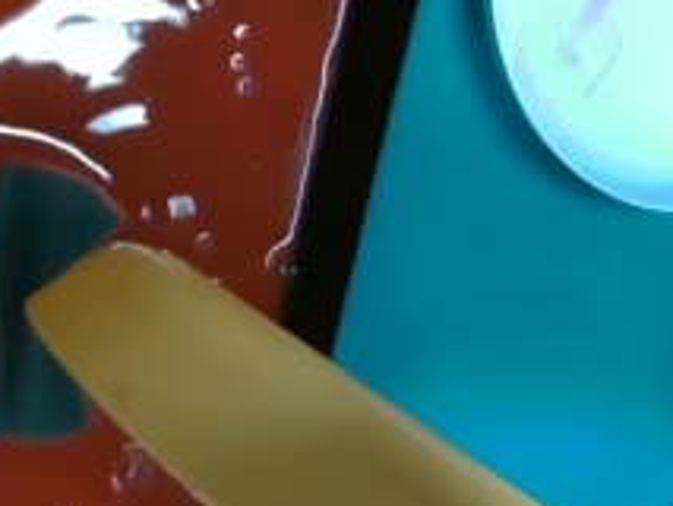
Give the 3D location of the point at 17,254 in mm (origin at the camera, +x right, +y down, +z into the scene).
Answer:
(-108, 1, 336)

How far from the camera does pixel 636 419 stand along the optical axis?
471 millimetres

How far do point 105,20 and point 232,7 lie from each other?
1.81 inches

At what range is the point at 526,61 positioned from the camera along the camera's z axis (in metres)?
0.41

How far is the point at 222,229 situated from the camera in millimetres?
374

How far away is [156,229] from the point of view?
0.36m

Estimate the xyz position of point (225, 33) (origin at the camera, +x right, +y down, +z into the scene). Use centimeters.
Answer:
(-4.0, -7.8, 36.1)

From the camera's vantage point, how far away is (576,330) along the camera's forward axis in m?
0.45

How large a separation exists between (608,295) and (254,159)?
0.17m

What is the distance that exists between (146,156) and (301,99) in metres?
0.06

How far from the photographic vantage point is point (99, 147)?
35.0cm

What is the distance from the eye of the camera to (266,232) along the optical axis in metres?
0.38

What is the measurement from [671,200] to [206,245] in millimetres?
196

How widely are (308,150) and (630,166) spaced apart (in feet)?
0.47

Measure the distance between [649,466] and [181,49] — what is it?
0.906ft

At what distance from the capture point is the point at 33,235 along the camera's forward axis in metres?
0.34

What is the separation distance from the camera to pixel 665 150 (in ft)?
1.47

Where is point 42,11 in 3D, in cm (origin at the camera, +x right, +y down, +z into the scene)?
(-10.0, -8.2, 33.3)
